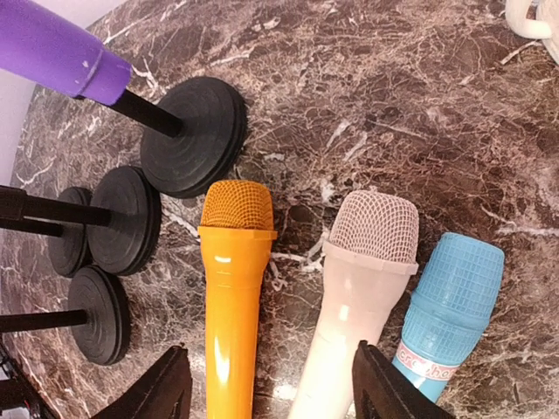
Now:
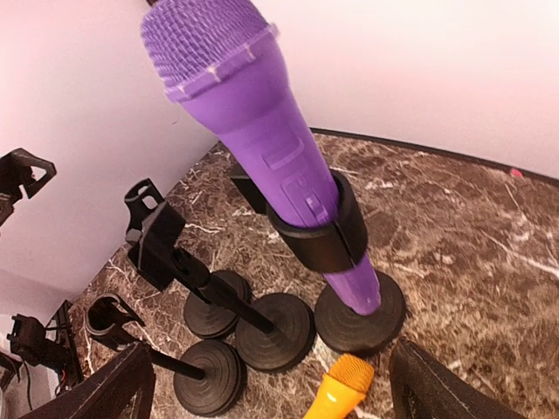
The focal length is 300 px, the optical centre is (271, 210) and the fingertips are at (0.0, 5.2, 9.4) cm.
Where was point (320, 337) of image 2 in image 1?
[163, 193]
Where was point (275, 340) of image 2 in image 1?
[118, 227]
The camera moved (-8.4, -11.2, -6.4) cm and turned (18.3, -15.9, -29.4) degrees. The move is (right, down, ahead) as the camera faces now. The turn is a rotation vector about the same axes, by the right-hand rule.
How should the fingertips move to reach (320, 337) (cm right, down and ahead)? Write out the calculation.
In image 1: (163, 193)
Lens distortion: too large to triangulate
Depth by eye ≈ 32.7 cm
Right of the camera ≈ 5.8 cm
Down from the camera ≈ 14.9 cm
Offset = (right, down, depth) - fingertips = (5.8, 14.9, 32.7) - (0.0, 5.2, 9.4) = (5.8, 9.7, 23.3) cm
Would closing now pinch that exact spot? no
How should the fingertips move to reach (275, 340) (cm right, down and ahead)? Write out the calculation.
In image 1: (118, 227)
Lens distortion: too large to triangulate
Depth by eye ≈ 33.6 cm
Right of the camera ≈ 0.5 cm
Down from the camera ≈ 15.7 cm
Offset = (right, down, depth) - fingertips = (0.5, 15.7, 33.6) - (0.0, 5.2, 9.4) = (0.5, 10.5, 24.2) cm
Would closing now pinch that exact spot? no
